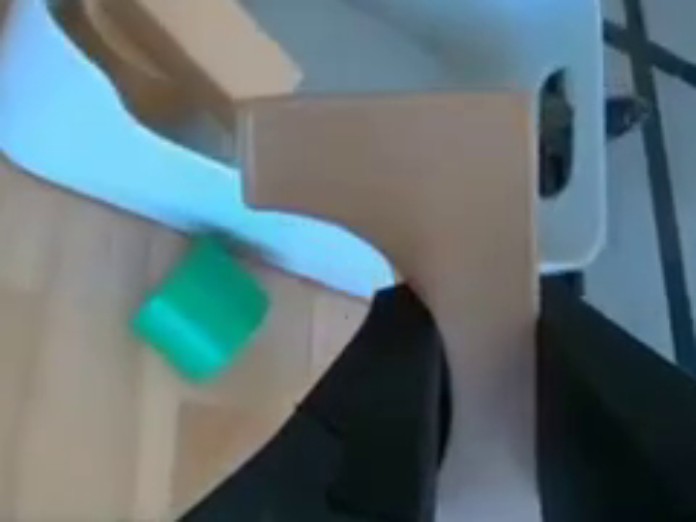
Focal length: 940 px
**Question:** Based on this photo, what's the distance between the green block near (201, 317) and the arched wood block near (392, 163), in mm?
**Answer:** about 203 mm

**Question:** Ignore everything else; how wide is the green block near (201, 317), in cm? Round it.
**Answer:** about 3 cm

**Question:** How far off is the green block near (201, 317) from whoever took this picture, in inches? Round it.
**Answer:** about 11 in

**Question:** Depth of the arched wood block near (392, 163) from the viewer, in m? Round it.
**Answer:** about 0.10 m

